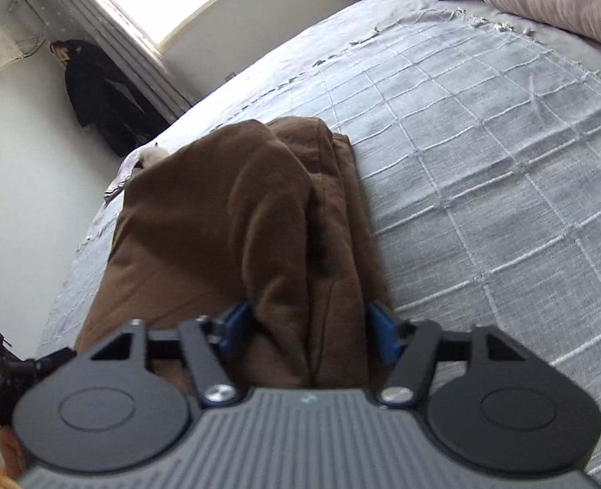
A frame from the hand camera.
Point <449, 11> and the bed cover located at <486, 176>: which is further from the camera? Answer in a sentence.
Of point <449, 11> and the bed cover located at <486, 176>, the one with the larger depth is point <449, 11>.
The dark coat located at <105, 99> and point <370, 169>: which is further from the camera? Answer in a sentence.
Of the dark coat located at <105, 99> and point <370, 169>, the one with the larger depth is the dark coat located at <105, 99>.
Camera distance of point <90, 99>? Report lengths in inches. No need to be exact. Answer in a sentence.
The distance from the camera to point <90, 99> is 64 in.
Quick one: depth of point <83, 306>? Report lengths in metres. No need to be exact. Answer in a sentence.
The camera is separated from point <83, 306> by 0.59 m.
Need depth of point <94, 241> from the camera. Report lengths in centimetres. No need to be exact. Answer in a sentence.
From where the picture was taken, point <94, 241> is about 90 cm away.
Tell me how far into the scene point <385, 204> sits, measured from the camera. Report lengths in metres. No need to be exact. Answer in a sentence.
Point <385, 204> lies at roughly 0.24 m from the camera.
